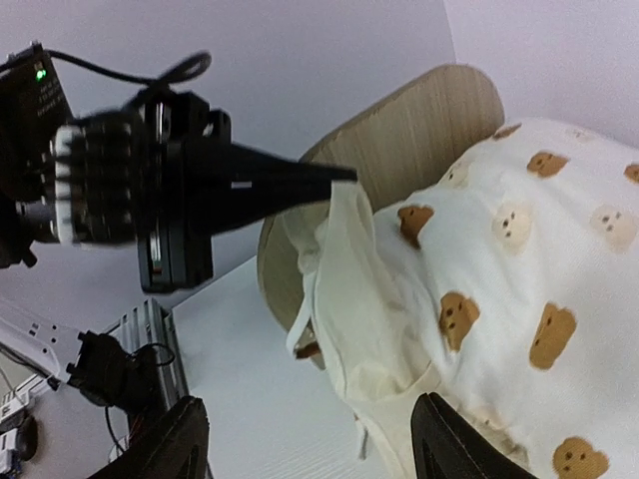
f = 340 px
Prompt: is point (492, 385) further away than 10 centimetres from cam
Write 1 for yes and 0 for no.
Response: 1

Prompt: From the camera, how far is point (76, 301)? Roughly is fine. Spell it out.
Response: fifty-three centimetres

Prompt: Ranking point (319, 177) and point (434, 449) by distance from the camera, which comes out farther?
Response: point (319, 177)

Prompt: Point (252, 399) closer than 60 centimetres to the lens? Write 1 for yes and 0 for no.
Response: 1

Prompt: Does point (67, 84) lie beyond 10 centimetres of the camera? Write 1 for yes and 0 for no.
Response: 1

Prompt: How much distance separates the camera from point (62, 341)? Roughly is fine. Spell it out.
Response: thirty-four centimetres

Prompt: Any idea how far point (434, 449) is from point (319, 177)? Roughly is fine. Spell it out.
Response: twelve centimetres

